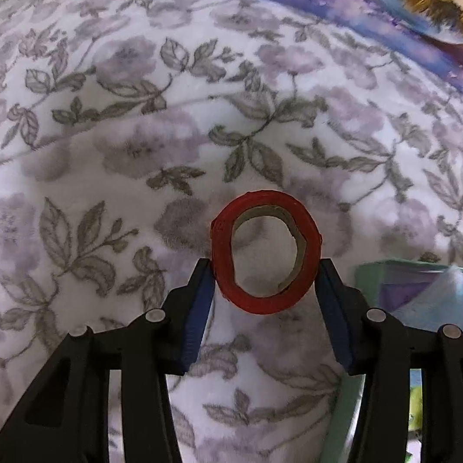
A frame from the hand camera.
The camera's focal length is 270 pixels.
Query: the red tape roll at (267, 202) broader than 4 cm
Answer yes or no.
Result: Yes.
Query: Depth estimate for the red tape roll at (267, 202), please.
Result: ~12.7 cm.
